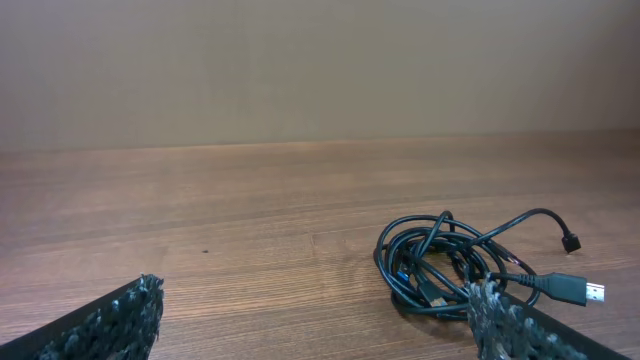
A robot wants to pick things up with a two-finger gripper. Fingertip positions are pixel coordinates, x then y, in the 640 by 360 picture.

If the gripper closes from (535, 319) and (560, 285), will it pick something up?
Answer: Yes

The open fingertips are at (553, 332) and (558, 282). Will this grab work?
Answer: Yes

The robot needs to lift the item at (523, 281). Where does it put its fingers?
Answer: [[498, 286], [605, 315]]

